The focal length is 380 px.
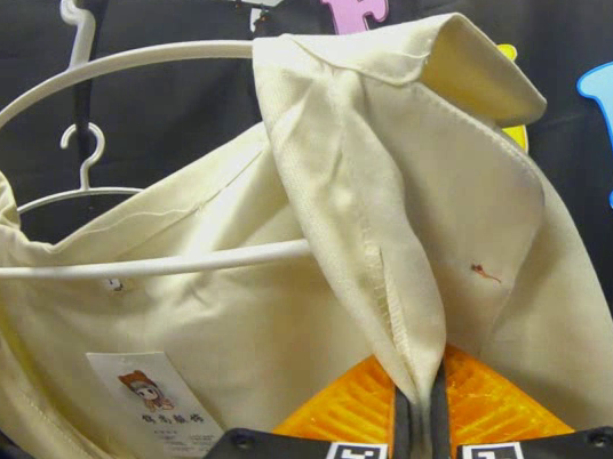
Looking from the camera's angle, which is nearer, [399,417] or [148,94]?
[399,417]

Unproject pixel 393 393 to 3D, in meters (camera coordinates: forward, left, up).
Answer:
(0.102, -0.023, -0.059)

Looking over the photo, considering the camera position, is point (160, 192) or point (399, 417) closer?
point (399, 417)

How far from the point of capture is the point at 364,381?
0.111 metres

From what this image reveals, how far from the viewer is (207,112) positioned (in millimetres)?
1023

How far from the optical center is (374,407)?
9.6cm

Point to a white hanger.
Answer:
(126, 57)

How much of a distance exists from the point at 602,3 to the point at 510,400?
0.714 m

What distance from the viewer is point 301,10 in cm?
98.4

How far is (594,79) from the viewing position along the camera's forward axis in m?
0.409

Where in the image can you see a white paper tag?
(154,400)

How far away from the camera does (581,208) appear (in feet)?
1.550

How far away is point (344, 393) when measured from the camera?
0.105m

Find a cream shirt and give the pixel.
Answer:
[420,223]

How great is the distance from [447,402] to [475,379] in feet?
0.052

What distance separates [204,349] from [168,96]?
3.283ft

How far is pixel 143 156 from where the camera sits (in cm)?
92.7

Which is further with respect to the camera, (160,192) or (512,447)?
(160,192)

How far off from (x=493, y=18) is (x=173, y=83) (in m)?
0.869

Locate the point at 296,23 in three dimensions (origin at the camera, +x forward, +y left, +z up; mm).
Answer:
(1007, 81, 732)
